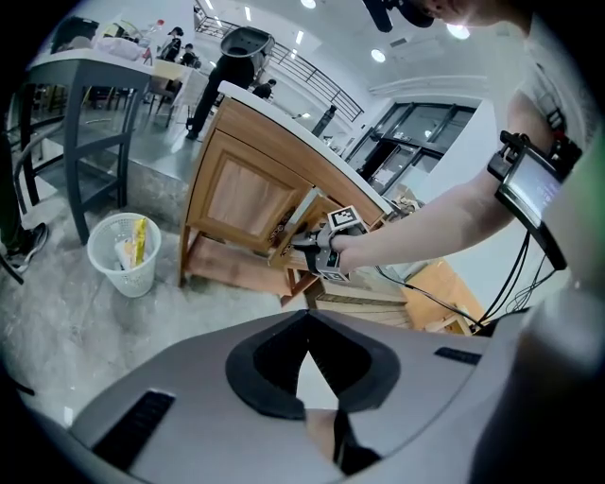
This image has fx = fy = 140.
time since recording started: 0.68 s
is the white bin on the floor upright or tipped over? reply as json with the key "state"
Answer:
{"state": "upright"}
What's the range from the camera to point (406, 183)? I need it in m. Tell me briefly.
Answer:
About 2.83 metres.
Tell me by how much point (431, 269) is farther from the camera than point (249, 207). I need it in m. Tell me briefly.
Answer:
1.33 metres more distance.
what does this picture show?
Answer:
a person's arm with a gadget strapped to it reaching toward a wooden cabinet in a bright room, seen through a fisheye camera.
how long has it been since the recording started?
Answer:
it's been 0.68 s since the recording started.
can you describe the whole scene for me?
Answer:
it's a fisheye view of a bright indoor space with a wooden cabinet in the middle and someone's arm reaching toward it with a device that has a black and white marker on it. a white bin with some trash in it sits on the grey floor to the left, near a dark stool or table. there are people and furniture in the background, plus a railing and dark-framed windows.
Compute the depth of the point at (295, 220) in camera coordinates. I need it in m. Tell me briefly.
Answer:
Maybe 0.44 metres.
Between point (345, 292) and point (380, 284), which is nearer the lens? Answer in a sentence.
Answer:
That's point (345, 292).
